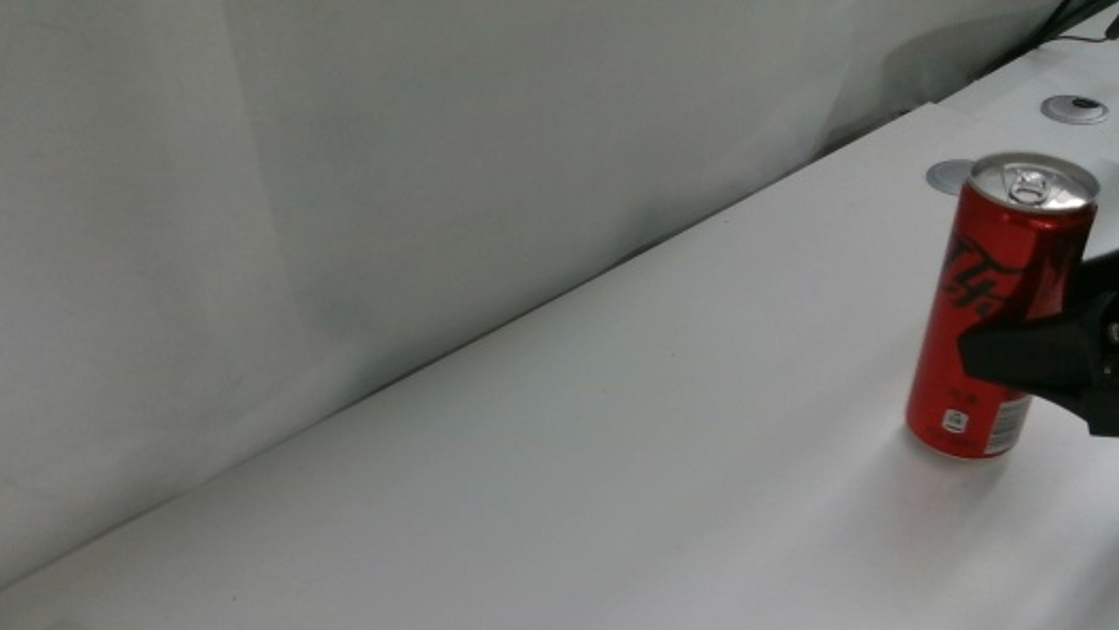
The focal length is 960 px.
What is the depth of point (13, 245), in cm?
36.8
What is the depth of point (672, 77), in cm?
58.6
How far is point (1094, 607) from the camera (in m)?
0.403
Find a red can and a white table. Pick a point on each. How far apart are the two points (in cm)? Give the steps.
Red can: at (990, 308), depth ~ 41.6 cm
White table: at (577, 510), depth ~ 46.7 cm
Offset across the image ~ 20.1 cm
Depth offset = 46.7 - 41.6 = 5.1 cm
Total distance = sqrt(offset across the image**2 + depth offset**2) = sqrt(20.1**2 + 5.1**2) = 20.7 cm
